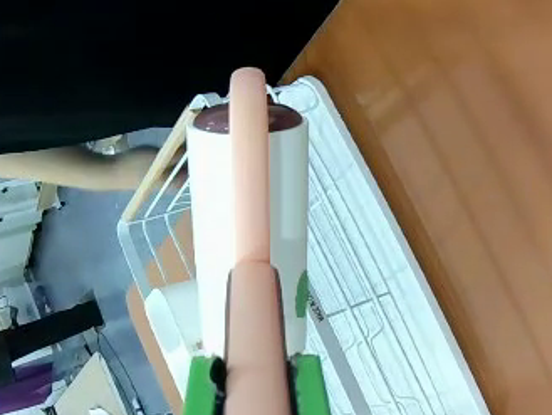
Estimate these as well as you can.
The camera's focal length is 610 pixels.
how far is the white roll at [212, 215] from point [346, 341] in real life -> 0.493 meters
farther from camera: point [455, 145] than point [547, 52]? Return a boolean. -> True
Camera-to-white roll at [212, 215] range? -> 0.199 meters
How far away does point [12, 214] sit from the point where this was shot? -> 4.305 meters
